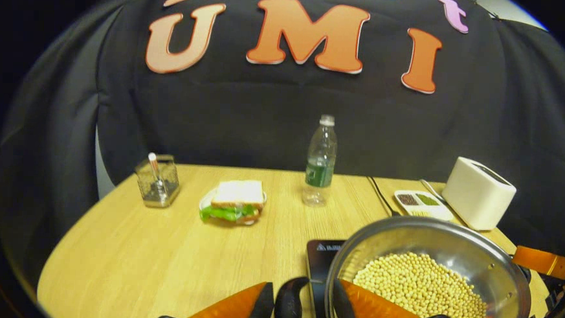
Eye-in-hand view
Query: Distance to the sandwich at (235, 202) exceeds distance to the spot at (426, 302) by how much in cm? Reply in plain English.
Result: The gap is 26.1 cm.
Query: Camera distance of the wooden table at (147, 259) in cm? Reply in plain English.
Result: The wooden table at (147, 259) sits about 26.2 cm away.
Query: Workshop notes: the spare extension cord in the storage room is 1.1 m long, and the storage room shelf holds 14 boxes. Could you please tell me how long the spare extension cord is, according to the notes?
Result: It is 1.1 m long.
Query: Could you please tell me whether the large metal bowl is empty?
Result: No, it isn't.
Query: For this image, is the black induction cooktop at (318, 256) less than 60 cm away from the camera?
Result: Yes.
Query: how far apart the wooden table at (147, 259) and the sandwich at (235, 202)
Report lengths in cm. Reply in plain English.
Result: Roughly 21.5 cm in a straight line.
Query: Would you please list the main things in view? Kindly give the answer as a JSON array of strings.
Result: ["wooden table", "sandwich", "clear bottle", "glass holder", "metal bowl of pale yellow beans", "black flat appliance", "white toaster", "small white divided dish", "dark cloth backdrop", "decorative letters", "orange and black gripper"]
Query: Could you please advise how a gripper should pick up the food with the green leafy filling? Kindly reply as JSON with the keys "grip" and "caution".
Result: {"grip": "hold it gently from opposite sides, keeping it level", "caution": "avoid squeezing hard, as it is soft and the filling could fall out"}
